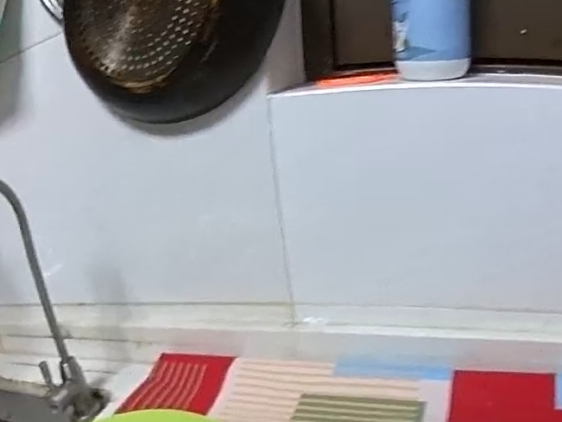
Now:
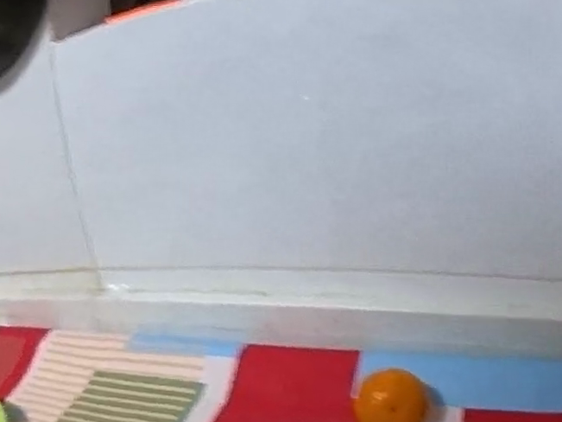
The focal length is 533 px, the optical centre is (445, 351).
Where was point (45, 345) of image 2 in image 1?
[233, 371]
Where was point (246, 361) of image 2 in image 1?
[457, 383]
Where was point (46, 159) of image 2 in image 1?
[249, 200]
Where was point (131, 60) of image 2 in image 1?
[363, 126]
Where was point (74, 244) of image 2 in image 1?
[270, 280]
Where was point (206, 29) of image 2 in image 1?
[442, 112]
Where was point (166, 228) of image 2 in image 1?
[379, 272]
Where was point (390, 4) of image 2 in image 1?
out of view
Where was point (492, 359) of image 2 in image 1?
out of view
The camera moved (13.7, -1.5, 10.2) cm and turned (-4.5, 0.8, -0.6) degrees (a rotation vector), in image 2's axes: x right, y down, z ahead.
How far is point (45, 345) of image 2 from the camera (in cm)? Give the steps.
In image 1: (233, 371)
Lens distortion: too large to triangulate
Depth ≈ 35.7 cm
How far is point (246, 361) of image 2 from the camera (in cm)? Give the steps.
In image 1: (457, 383)
Lens distortion: too large to triangulate
Depth ≈ 33.9 cm
